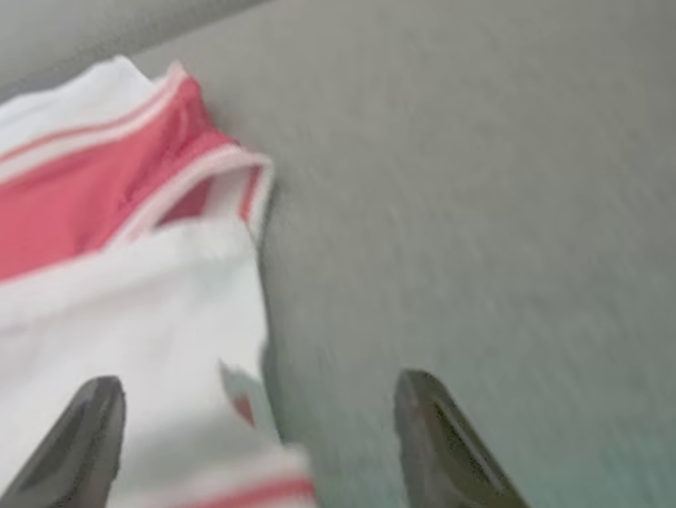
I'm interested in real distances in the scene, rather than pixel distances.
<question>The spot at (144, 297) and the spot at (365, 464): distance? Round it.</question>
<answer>Close to 8 cm.</answer>
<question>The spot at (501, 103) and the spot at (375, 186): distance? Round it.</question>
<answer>Close to 5 cm.</answer>
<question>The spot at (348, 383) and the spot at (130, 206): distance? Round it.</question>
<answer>Close to 10 cm.</answer>
